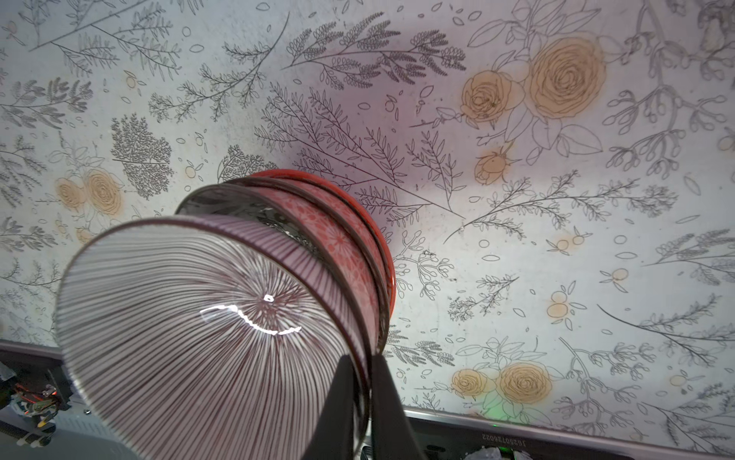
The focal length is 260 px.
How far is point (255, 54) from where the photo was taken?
0.172 meters

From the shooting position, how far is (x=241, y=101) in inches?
7.20

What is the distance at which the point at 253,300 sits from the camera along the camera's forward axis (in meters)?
0.136

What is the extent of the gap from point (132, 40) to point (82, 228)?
178 mm

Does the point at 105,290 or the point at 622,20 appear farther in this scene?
the point at 622,20

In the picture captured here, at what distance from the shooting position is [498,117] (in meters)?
0.155

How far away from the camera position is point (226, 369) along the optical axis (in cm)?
13.2

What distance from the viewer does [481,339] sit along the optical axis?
7.89 inches

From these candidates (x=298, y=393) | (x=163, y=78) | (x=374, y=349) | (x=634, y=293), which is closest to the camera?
(x=374, y=349)

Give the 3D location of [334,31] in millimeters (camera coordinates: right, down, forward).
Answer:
(-18, -111, 159)

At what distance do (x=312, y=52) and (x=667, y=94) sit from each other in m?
0.200

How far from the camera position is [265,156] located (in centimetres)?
19.2

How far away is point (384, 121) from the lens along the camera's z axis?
168 mm

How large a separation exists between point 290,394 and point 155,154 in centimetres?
20.4

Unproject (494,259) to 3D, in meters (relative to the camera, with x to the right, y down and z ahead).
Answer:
(0.092, 0.023, 0.181)

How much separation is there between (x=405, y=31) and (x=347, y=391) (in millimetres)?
172

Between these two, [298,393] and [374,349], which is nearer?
[374,349]

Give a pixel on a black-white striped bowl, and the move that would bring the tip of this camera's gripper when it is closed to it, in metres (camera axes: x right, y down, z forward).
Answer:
(179, 318), offset (-0.086, -0.009, 0.028)
